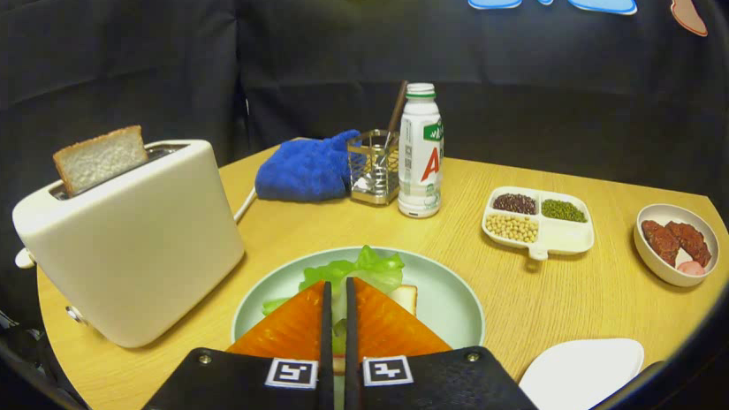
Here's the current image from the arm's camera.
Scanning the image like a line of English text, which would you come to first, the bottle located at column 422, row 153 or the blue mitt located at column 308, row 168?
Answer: the blue mitt
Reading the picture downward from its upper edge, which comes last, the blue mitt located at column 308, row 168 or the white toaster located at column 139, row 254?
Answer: the white toaster
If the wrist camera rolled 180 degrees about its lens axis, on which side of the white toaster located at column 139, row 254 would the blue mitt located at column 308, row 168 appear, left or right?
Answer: left
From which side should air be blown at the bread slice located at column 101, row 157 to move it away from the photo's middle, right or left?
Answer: right
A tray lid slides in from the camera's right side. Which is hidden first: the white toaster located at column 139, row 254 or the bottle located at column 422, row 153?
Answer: the bottle
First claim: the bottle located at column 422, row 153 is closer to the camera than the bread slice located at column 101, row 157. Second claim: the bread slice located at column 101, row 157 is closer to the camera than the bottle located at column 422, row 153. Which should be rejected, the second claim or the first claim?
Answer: the first claim
